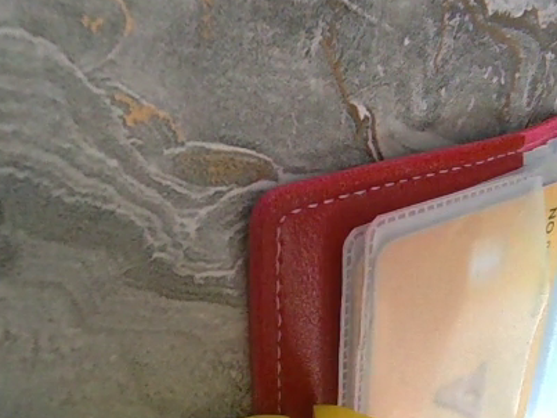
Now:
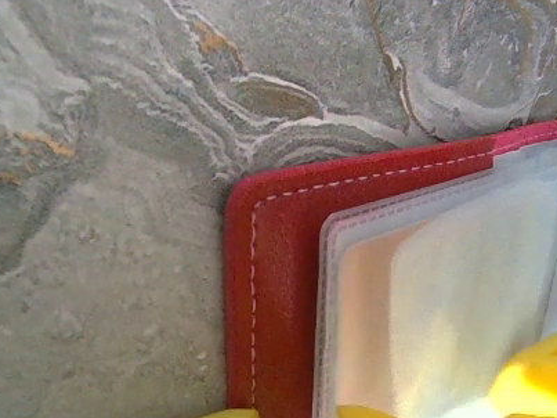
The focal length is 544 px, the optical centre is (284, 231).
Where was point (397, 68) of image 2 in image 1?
[364, 117]
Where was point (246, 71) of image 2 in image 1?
[183, 140]
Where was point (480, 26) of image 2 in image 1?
[460, 62]
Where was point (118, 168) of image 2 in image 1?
[33, 262]
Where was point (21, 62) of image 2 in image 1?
out of view
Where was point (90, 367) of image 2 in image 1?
out of view
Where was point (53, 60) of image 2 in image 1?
out of view
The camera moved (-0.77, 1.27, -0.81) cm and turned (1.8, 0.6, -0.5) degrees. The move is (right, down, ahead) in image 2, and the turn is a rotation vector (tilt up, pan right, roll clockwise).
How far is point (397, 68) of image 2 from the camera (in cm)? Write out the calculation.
Match in image 1: (364, 117)
Lens distortion: small
Without the rotation = (364, 117) rotated by (-1.8, -0.6, 0.5) degrees = (359, 136)
Disparity in y = 136 - 68 = 68 px
Pixels from centre = 136 - 231 = -95 px
Depth = (focal length × move down - pixels from centre × move ahead) / disparity = (544 × 1.27 - (-95) × (-0.81)) / 68 = (690.88 - 76.95) / 68 = 613.93 / 68 = 9.0 cm
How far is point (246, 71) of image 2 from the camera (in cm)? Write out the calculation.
Match in image 1: (183, 140)
Lens distortion: small
Without the rotation = (183, 140) rotated by (-1.8, -0.6, 0.5) degrees = (178, 156)
Disparity in y = 156 - 71 = 85 px
Pixels from centre = 156 - 231 = -75 px
Depth = (focal length × move down - pixels from centre × move ahead) / disparity = (544 × 1.27 - (-75) × (-0.81)) / 85 = (690.88 - 60.75) / 85 = 630.13 / 85 = 7.4 cm
